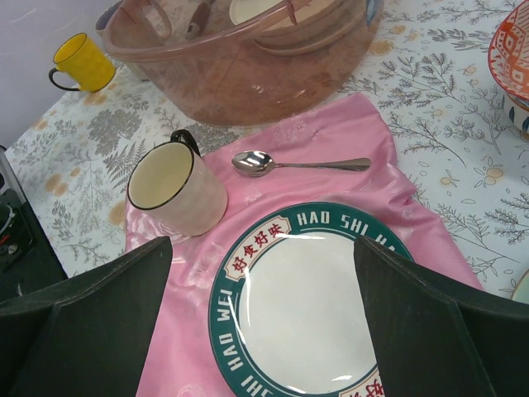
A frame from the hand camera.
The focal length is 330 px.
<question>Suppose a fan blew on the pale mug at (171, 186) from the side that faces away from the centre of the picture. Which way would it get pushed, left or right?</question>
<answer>right</answer>
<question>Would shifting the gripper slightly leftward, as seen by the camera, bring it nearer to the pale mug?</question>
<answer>yes</answer>
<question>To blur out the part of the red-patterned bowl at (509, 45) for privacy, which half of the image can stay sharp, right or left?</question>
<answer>left</answer>
